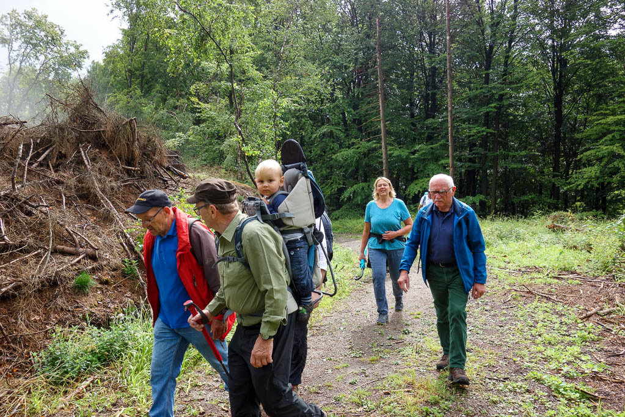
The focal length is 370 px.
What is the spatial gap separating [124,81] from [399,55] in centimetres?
2056

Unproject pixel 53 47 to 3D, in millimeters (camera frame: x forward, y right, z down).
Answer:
(35844, -25086, -15531)

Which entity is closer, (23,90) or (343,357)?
(343,357)

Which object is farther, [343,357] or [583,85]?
[583,85]

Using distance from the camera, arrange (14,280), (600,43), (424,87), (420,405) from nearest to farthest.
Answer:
1. (420,405)
2. (14,280)
3. (600,43)
4. (424,87)

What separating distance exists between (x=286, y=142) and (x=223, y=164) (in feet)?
50.7

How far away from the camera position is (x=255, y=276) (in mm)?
2064

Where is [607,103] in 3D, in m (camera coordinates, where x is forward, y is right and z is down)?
(18.61, 14.84, -5.30)

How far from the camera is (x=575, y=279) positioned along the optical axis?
666 cm

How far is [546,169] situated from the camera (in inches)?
832

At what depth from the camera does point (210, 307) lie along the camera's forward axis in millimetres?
2469

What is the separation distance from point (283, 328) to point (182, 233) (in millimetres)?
1027

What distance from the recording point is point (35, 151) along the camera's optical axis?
308 inches

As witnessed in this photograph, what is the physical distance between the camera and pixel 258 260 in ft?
6.68

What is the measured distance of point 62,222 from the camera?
248 inches

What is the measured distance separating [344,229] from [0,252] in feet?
51.7

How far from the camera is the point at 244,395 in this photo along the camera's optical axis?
7.52 feet

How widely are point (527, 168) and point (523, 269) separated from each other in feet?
52.8

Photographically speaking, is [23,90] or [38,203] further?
[23,90]

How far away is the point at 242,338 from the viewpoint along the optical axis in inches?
87.7

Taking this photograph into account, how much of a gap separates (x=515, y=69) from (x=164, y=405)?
22.2 m

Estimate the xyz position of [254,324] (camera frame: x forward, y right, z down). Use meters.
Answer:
(2.18, -0.34, 0.68)

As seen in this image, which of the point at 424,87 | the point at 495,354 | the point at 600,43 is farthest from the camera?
the point at 424,87
